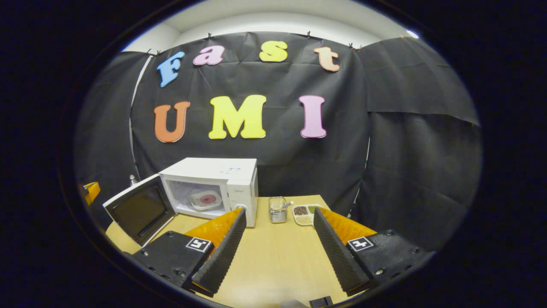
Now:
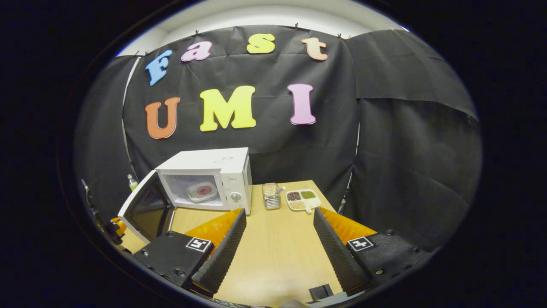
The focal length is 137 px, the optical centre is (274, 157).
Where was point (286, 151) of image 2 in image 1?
[294, 164]
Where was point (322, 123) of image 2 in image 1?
[332, 137]
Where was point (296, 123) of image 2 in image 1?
[307, 136]
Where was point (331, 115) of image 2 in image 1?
[342, 129]
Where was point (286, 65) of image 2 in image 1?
[299, 75]
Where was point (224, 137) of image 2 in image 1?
[232, 147]
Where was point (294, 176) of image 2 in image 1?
[302, 190]
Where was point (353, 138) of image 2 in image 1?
[363, 153]
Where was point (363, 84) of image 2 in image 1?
[374, 97]
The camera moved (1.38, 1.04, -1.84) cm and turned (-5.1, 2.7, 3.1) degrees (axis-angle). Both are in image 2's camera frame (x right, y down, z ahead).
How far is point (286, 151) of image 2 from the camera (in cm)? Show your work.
Match in image 1: (294, 164)
Lens distortion: small
With the camera's turn undone = (294, 164) rotated by (5.1, -2.7, -3.1) degrees = (287, 151)
Parallax in x = 287 - 286 = 1 px, too small to triangulate
Depth ≈ 90.2 cm
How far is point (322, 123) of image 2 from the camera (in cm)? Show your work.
Match in image 1: (332, 137)
Lens distortion: too large to triangulate
Depth ≈ 87.1 cm
